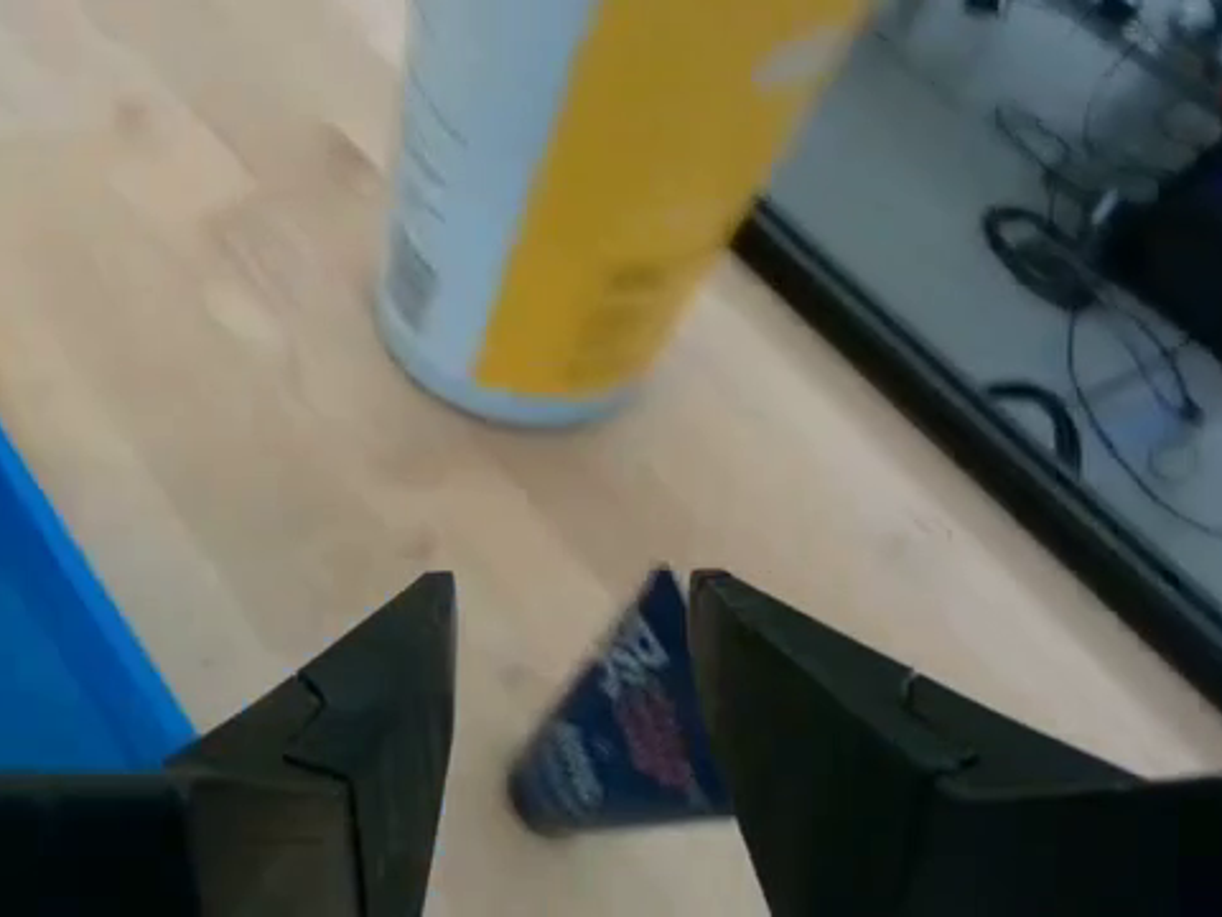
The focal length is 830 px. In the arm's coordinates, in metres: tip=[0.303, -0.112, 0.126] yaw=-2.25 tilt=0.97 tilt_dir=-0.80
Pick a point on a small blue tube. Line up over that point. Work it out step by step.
Small blue tube: at (609, 739)
Spot straight below the gripper: (443, 806)
Offset right in the image ≈ 0.027 m
Offset up in the image ≈ 0.002 m
Image right, in the arm's axes = (cos(yaw), sin(yaw)) = (cos(-2.25), sin(-2.25)) = (-0.628, -0.778)
Image up, in the arm's axes = (-sin(yaw), cos(yaw)) = (0.778, -0.628)
Move = offset right × image right + offset up × image up = 0.027 × (-0.628, -0.778) + 0.002 × (0.778, -0.628) = (-0.015, -0.022) m
Target = tip + move = (0.303, -0.112) + (-0.015, -0.022) = (0.288, -0.134) m
Distance to move = √((-0.015)² + (-0.022)²) = 0.027 m
Lined up before the move (within 0.02 m)? 0.027 ≥ 0.02, so no
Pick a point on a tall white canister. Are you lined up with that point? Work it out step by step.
Tall white canister: at (589, 192)
Spot straight below the gripper: (443, 806)
Offset right in the image ≈ 0.018 m
Offset up in the image ≈ 0.118 m
Image right, in the arm's axes = (cos(yaw), sin(yaw)) = (cos(-2.25), sin(-2.25)) = (-0.628, -0.778)
Image up, in the arm's axes = (-sin(yaw), cos(yaw)) = (0.778, -0.628)
Move = offset right × image right + offset up × image up = 0.018 × (-0.628, -0.778) + 0.118 × (0.778, -0.628) = (0.081, -0.088) m
Target = tip + move = (0.303, -0.112) + (0.081, -0.088) = (0.384, -0.200) m
Distance to move = √(0.081² + (-0.088)²) = 0.120 m
Lined up (within 0.02 m)? 0.120 ≥ 0.02, so no
